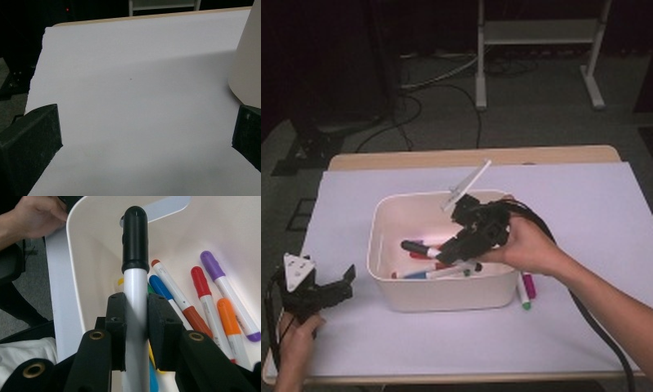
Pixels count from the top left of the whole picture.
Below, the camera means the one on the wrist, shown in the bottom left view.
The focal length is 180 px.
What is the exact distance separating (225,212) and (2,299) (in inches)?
17.89

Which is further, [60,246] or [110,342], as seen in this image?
[60,246]

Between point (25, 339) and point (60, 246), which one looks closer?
point (60, 246)

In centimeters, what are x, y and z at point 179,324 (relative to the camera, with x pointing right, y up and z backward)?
(2.0, -1.3, -7.4)

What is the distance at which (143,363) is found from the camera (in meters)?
0.092

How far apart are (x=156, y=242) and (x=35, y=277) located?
114.0 cm

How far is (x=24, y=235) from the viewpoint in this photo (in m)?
0.298

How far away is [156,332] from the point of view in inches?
3.26

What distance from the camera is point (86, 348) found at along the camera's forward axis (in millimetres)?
62

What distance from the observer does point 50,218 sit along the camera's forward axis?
29.4 cm

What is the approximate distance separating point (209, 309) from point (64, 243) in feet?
0.915

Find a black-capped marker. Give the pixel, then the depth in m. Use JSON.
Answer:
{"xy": [134, 278], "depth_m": 0.106}

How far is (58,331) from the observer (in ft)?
0.892

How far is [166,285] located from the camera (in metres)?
0.253

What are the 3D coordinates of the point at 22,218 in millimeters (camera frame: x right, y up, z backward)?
(-168, 118, -263)

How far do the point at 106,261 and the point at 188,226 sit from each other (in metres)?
0.117

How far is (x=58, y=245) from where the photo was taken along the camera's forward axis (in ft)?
1.103

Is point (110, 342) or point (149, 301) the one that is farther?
point (149, 301)
